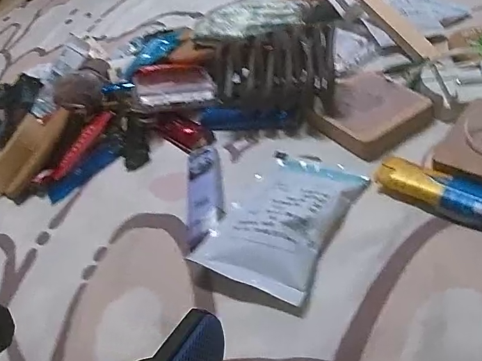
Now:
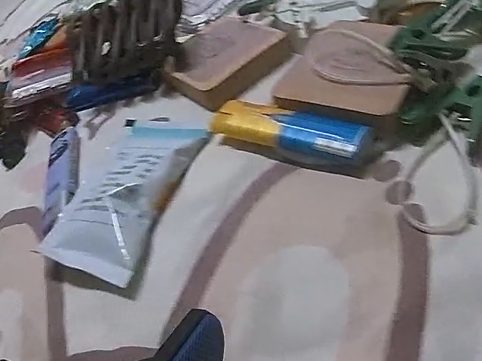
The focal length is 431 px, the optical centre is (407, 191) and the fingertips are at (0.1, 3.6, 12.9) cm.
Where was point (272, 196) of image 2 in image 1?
[433, 245]
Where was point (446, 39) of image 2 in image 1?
out of view
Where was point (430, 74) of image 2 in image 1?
out of view
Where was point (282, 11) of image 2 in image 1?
[426, 79]
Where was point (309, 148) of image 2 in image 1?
[468, 210]
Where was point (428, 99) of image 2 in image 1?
out of view
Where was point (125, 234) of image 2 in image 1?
[297, 259]
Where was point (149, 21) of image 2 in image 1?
[308, 66]
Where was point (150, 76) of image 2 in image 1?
[296, 114]
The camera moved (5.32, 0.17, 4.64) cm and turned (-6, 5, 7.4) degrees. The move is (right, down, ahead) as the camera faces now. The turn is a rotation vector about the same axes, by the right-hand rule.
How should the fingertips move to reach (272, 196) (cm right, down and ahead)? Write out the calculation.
In image 1: (433, 245)
Lens distortion: small
Corrected for the turn = (433, 245) rotated by (6, -5, -7.4) degrees = (399, 198)
Shift in x = 399 - 272 = 127 px
Pixels from centre = 399 - 407 = -8 px
Depth = (focal length * move right - pixels from centre * move ahead) / shift = (431 * 5.32 - (-8) * 4.64) / 127 = (2292.92 - (-37.12)) / 127 = 2330.04 / 127 = 18.3 cm
Right of the camera ~ -5.9 cm
Down from the camera ~ 0.2 cm
From the fingertips = (right, down, depth) - fingertips = (-5.9, 0.2, 18.3) - (0.1, 3.6, 12.9) = (-6.0, -3.4, 5.4) cm
Between the fingers? no
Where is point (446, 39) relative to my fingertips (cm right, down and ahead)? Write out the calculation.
In image 1: out of view, so can't triangulate
Depth by eye ~ 20.6 cm
Right of the camera ~ 1.9 cm
Down from the camera ~ -7.6 cm
From the fingertips = (right, down, depth) - fingertips = (1.9, -7.6, 20.6) - (0.1, 3.6, 12.9) = (1.8, -11.2, 7.7) cm
Between the fingers? no
